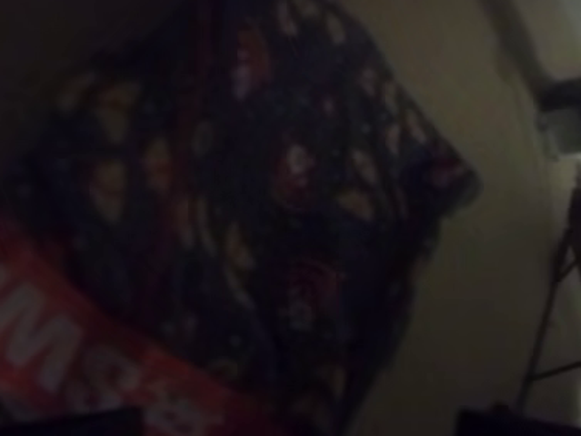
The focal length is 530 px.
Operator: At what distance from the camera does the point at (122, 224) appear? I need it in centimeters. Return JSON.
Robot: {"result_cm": 15.0}
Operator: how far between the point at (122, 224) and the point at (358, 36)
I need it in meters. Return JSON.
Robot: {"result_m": 0.175}
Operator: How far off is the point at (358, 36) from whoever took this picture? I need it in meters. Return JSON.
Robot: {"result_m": 0.268}
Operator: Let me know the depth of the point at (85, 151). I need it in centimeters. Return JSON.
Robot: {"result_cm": 14.5}
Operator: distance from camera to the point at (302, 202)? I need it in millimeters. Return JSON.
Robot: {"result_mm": 235}
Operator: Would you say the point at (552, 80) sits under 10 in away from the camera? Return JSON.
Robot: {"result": false}
